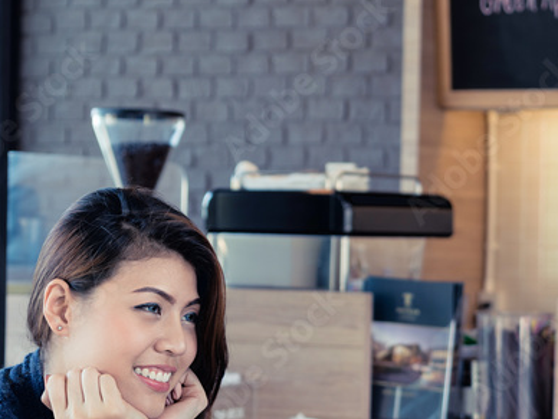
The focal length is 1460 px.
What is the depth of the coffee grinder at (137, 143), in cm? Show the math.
Edges: (91, 123), (185, 123)
Actual size ≈ 22.1 cm
Size in the image = 185 - 91 = 94 px
Distance from the camera = focal length · actual size / size in the image = 1460 · 22.1 / 94 = 343.3 cm
